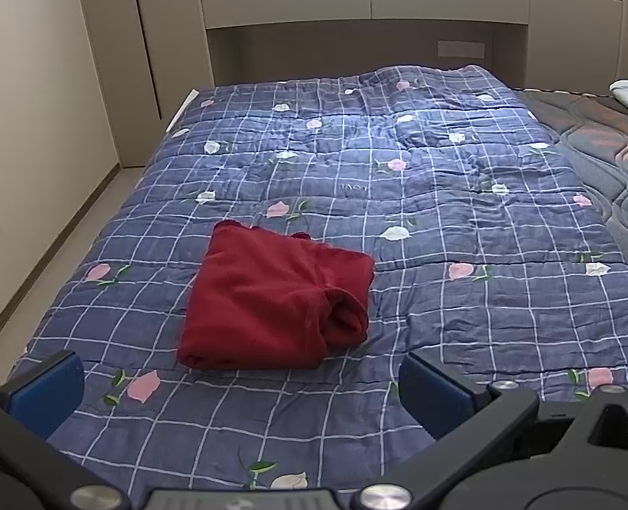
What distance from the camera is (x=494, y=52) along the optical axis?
2.21 metres

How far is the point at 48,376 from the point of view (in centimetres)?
10.5

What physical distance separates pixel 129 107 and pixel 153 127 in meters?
0.15

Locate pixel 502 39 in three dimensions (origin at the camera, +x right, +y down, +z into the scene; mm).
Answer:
(920, -995, 2063)

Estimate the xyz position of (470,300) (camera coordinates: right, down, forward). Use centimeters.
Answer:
(22.8, 6.6, 69.4)

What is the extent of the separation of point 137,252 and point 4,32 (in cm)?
118.6

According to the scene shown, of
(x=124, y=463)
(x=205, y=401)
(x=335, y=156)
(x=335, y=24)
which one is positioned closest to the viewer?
(x=124, y=463)

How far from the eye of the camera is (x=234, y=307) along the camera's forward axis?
0.65 m

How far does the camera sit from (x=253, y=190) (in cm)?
100.0

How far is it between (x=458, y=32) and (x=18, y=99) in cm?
200.1

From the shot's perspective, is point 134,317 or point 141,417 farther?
point 134,317

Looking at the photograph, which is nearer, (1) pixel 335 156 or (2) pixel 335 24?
(1) pixel 335 156

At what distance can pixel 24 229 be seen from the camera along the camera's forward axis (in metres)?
1.56

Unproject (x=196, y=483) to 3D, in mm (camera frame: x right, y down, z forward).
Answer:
(-121, 252, 489)

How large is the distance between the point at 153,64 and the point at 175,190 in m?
1.27

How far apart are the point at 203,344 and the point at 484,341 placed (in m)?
0.37

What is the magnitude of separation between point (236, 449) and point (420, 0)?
71.75 inches

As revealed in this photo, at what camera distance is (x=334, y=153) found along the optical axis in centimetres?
113.4

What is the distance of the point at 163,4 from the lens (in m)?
1.82

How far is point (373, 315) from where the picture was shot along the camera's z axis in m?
0.71

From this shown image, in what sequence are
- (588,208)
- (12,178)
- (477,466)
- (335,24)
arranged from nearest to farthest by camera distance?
(477,466) < (588,208) < (12,178) < (335,24)

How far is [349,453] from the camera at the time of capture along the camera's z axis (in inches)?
20.47

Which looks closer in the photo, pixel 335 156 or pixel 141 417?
pixel 141 417
